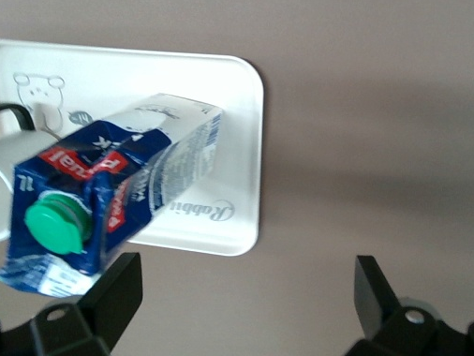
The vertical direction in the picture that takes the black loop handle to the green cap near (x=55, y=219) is down.
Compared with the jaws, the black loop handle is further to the left in the image.
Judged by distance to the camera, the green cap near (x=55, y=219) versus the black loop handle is closer.
